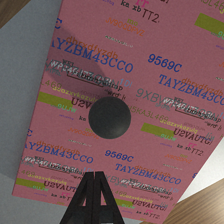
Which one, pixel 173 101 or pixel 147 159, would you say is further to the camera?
pixel 147 159

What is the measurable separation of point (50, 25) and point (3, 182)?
0.510 feet

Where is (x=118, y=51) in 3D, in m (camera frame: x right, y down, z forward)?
(0.005, -0.040, 0.161)

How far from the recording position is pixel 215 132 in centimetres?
20.0

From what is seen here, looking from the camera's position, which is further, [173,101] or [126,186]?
[126,186]

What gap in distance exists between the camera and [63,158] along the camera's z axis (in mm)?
201

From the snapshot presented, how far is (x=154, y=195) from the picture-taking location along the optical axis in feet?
0.76

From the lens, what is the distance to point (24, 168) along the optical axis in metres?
0.20

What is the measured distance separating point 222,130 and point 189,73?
0.204 feet

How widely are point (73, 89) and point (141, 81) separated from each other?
0.05 metres

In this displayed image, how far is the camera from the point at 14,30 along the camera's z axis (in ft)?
0.55

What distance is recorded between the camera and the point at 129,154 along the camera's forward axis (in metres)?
0.20

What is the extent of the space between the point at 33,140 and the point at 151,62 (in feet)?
0.35

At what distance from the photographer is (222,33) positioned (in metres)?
0.16

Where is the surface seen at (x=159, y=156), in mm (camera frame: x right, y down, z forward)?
(41, 38, 207)

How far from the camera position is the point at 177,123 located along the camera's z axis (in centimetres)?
19.2
